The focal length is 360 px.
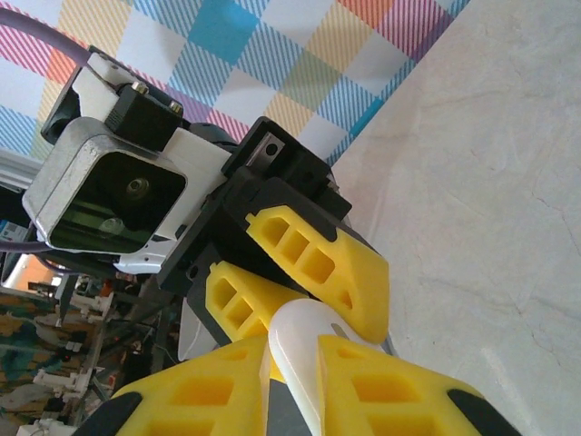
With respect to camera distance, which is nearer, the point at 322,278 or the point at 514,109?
the point at 322,278

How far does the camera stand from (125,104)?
121 millimetres

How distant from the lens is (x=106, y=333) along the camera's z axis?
3.15 meters

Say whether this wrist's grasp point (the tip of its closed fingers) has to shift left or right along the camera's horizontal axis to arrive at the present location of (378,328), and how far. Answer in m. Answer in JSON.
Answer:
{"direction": "right", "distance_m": 0.030}

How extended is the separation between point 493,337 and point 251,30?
0.55 meters

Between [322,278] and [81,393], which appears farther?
[81,393]

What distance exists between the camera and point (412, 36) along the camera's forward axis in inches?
24.33

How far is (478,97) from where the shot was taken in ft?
1.51

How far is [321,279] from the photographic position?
131 millimetres

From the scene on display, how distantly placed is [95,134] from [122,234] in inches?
1.55

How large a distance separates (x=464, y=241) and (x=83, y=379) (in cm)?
336.3

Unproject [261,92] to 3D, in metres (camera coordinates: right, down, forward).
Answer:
(-0.045, -0.232, 0.652)

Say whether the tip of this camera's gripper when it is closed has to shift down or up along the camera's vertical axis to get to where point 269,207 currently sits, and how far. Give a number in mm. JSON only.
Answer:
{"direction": "up", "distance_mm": 40}

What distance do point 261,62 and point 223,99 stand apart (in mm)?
96

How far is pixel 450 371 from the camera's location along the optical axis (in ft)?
1.21

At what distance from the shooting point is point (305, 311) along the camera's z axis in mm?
113

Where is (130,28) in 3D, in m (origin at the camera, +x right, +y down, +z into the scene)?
(-0.245, -0.299, 0.555)

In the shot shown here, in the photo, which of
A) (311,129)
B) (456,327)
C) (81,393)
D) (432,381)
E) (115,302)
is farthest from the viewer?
(115,302)

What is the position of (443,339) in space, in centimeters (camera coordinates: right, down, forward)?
(17.2, 13.2, 38.9)

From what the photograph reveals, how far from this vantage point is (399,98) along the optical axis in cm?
60.2

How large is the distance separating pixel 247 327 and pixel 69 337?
140.69 inches

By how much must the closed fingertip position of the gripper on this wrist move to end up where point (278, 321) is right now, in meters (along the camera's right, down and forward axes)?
(-0.004, -0.003, 0.019)

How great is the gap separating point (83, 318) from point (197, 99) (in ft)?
10.35

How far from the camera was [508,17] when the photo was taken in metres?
0.46

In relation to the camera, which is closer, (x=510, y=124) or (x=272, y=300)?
(x=272, y=300)

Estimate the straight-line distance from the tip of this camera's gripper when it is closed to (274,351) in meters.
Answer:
0.02

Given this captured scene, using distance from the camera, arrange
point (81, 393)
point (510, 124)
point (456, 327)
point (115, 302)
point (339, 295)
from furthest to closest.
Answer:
point (115, 302), point (81, 393), point (510, 124), point (456, 327), point (339, 295)
